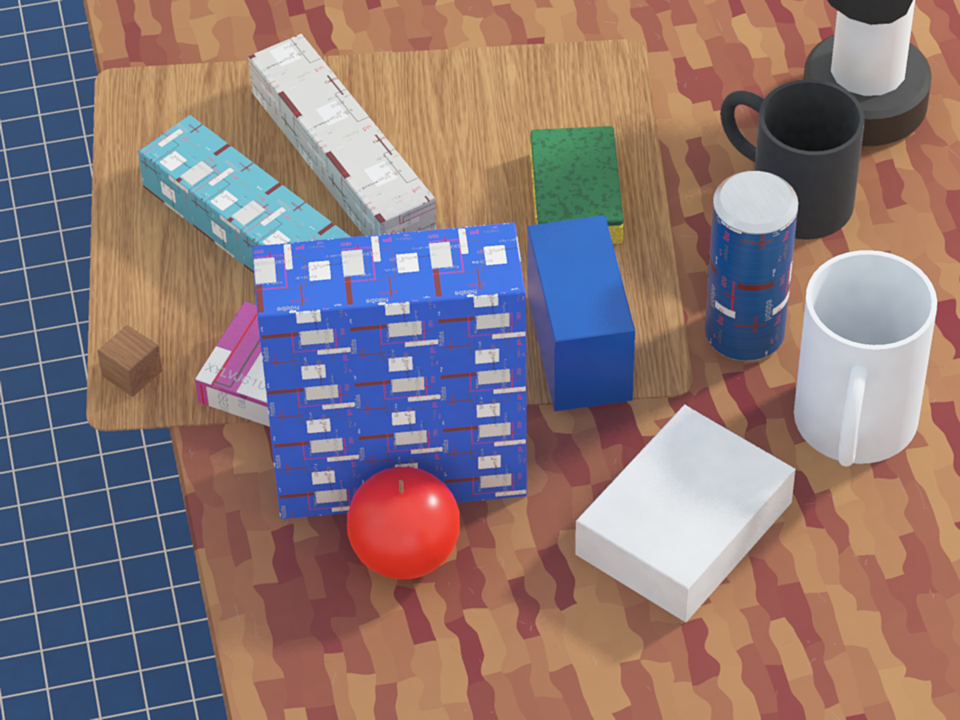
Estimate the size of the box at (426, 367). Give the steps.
Physical span ≈ 15.7 cm
Edges: (264, 382), (526, 359)
Apparent span = sqrt((526 - 264)^2 + (382 - 359)^2) = 263 px
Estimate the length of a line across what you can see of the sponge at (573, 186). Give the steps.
Physical span ≈ 5.8 cm
Edges: (533, 189), (619, 183)
Apparent span = sqrt((619 - 533)^2 + (189 - 183)^2) = 86 px
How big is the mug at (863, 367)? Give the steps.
Physical span ≈ 13.3 cm
Edges: (854, 463), (876, 251)
Apparent span = sqrt((876 - 854)^2 + (463 - 251)^2) = 213 px
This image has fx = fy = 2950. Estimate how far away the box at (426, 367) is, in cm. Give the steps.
Distance from the camera = focal length * physical span / apparent span = 2950 * 15.7 / 263 = 176.1 cm
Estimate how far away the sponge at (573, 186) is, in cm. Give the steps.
Distance from the camera = focal length * physical span / apparent span = 2950 * 5.8 / 86 = 199.0 cm
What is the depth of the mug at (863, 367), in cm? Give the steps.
Distance from the camera = focal length * physical span / apparent span = 2950 * 13.3 / 213 = 184.2 cm
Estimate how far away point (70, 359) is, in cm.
298.1
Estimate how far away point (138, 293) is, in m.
1.987
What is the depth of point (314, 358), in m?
1.748
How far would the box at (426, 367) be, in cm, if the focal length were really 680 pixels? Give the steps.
Distance from the camera = focal length * physical span / apparent span = 680 * 15.7 / 263 = 40.6 cm
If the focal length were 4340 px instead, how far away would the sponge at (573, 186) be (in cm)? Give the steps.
Distance from the camera = focal length * physical span / apparent span = 4340 * 5.8 / 86 = 292.7 cm
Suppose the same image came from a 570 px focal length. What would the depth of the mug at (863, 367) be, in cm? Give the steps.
Distance from the camera = focal length * physical span / apparent span = 570 * 13.3 / 213 = 35.6 cm
